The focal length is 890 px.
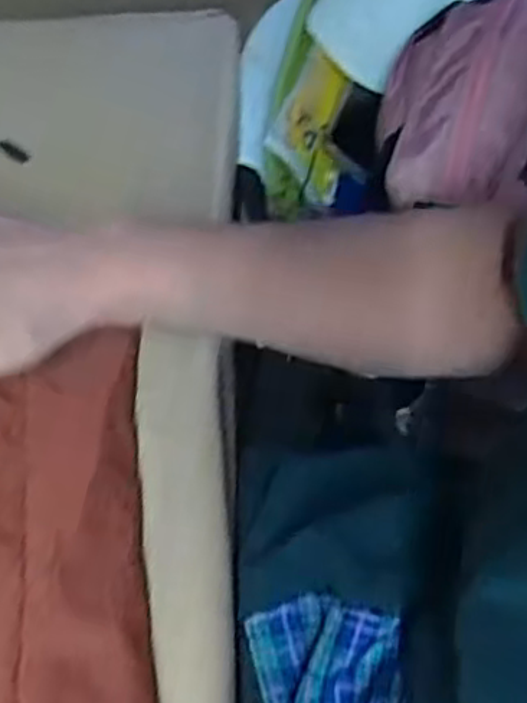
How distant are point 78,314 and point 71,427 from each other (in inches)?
2.14

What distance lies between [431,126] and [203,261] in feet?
0.710

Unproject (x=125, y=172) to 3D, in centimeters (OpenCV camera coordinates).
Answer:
(-9.4, -12.3, 59.5)

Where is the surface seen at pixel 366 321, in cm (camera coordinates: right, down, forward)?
(4.8, -1.5, 42.2)

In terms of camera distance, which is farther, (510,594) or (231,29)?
(231,29)

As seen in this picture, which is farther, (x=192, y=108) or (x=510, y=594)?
(x=192, y=108)

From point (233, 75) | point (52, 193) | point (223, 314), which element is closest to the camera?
point (223, 314)

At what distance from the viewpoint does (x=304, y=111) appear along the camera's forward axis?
0.663m

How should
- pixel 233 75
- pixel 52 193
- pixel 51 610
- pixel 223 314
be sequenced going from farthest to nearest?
1. pixel 233 75
2. pixel 52 193
3. pixel 223 314
4. pixel 51 610

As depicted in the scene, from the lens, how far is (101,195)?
58.2cm

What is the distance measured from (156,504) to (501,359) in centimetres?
22.5

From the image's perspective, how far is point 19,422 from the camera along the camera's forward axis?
397 mm

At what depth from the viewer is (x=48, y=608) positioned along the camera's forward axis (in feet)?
1.194

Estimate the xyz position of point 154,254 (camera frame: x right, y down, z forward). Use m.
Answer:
(-0.049, -0.044, 0.397)

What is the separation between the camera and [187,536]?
54.6cm

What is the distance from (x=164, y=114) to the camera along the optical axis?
611mm

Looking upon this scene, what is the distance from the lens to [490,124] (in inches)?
20.96

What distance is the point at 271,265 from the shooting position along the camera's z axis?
1.331 feet

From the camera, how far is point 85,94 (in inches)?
23.36

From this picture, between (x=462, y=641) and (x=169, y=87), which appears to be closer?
(x=462, y=641)

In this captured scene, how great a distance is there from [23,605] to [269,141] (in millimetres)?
381

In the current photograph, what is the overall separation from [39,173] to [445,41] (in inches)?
11.27

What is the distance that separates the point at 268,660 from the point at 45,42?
1.388 feet
